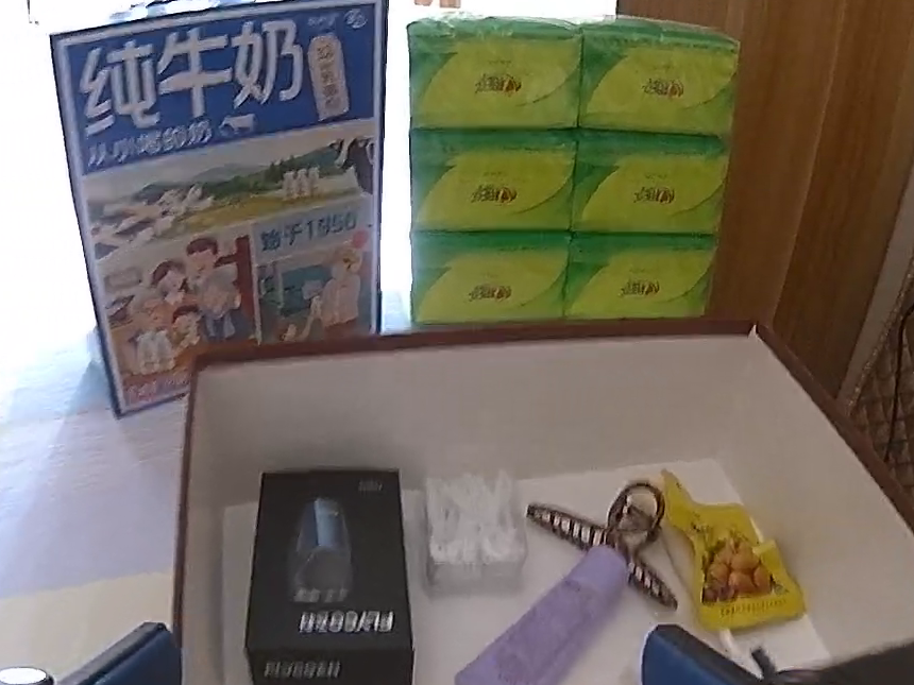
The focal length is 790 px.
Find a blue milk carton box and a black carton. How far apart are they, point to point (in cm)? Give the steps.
Blue milk carton box: pixel (218, 131), depth ≈ 47.6 cm
Black carton: pixel (331, 586), depth ≈ 39.0 cm
Offset across the image ≈ 28.7 cm
Depth offset = 47.6 - 39.0 = 8.6 cm
Straight-line distance = sqrt(offset across the image^2 + depth offset^2) = sqrt(28.7^2 + 8.6^2) = 30.0 cm
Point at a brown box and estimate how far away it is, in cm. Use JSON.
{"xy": [578, 409], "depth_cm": 48.9}
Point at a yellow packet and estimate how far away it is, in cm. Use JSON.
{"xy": [738, 581], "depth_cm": 42.9}
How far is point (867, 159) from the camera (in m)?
0.823
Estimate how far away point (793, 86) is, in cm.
72.2
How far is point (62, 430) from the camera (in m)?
0.548
